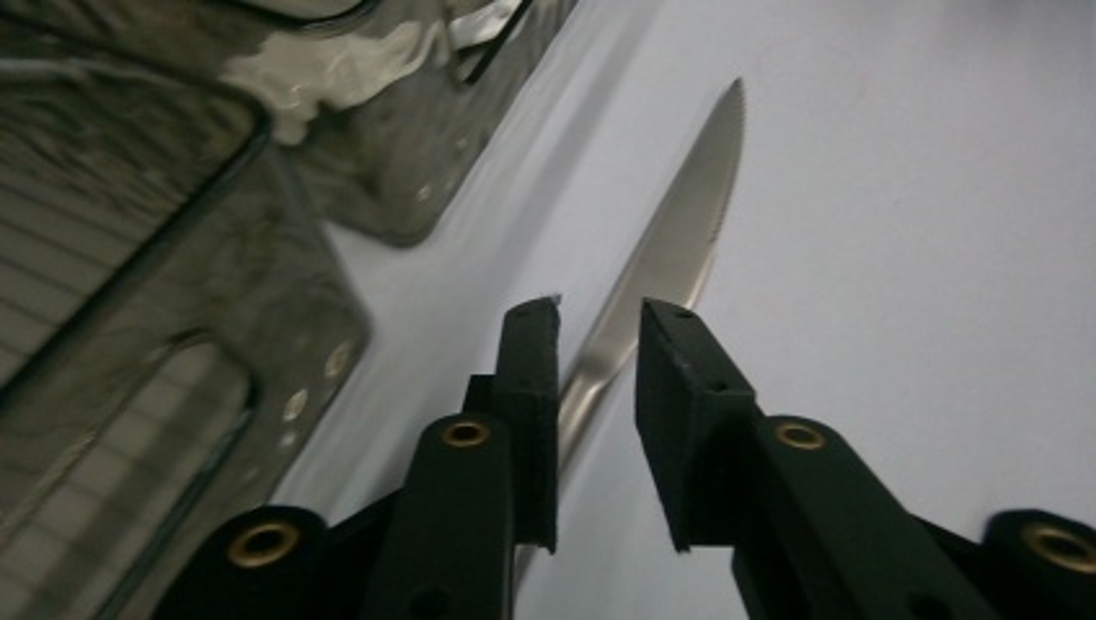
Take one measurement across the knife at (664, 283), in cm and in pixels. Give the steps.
Actual size ~ 2.2 cm
Endpoints: (629, 264), (695, 300)
Apparent size = sqrt((695 - 629)**2 + (300 - 264)**2) = 75 px
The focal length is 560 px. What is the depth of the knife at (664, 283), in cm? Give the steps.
Distance = focal length * actual size / apparent size = 560 * 2.2 / 75 = 16.4 cm
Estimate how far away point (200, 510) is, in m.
0.113
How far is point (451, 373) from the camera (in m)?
0.155
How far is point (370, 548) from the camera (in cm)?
6.2
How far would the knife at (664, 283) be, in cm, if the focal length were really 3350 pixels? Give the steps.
Distance = focal length * actual size / apparent size = 3350 * 2.2 / 75 = 98.3 cm
